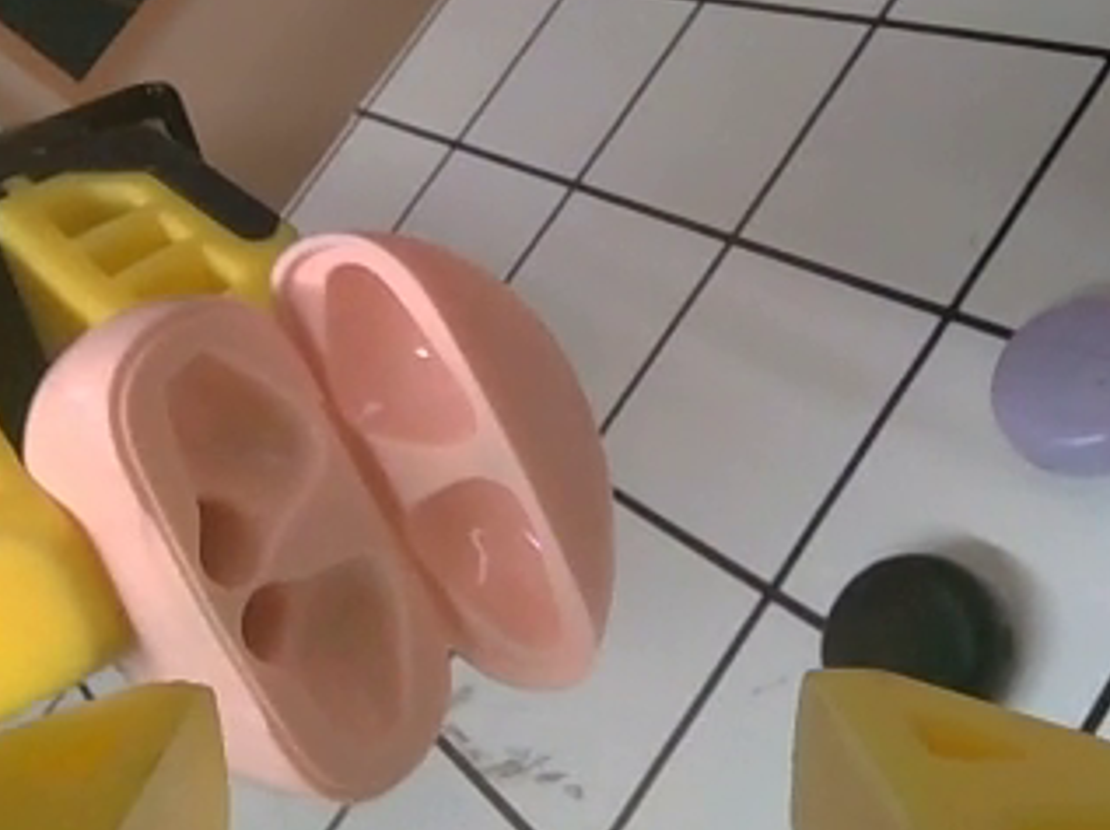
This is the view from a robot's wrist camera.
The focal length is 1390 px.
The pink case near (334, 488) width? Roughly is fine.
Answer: 44 millimeters.
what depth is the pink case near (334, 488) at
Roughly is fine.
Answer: 122 millimeters.
